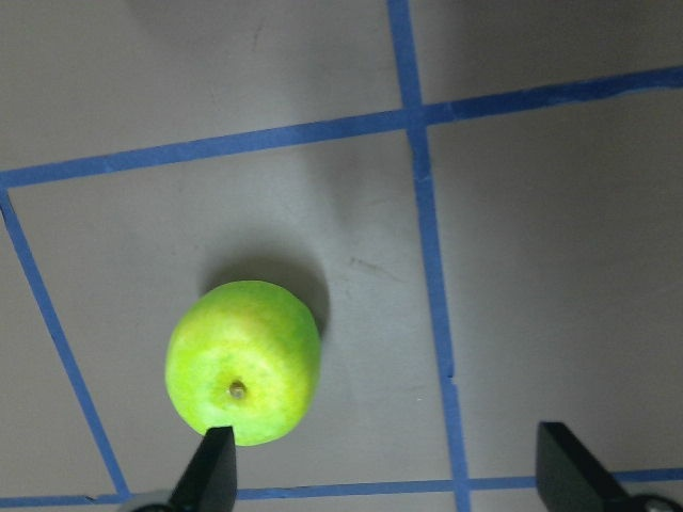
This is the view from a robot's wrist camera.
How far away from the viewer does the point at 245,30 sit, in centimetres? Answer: Around 23.7 centimetres
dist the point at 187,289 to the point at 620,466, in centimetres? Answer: Around 28.6 centimetres
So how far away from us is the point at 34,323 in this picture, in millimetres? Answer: Around 310 millimetres
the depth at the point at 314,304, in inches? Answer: Around 11.3 inches
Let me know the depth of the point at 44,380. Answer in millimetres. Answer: Around 325 millimetres
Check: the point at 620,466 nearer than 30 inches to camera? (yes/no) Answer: Yes
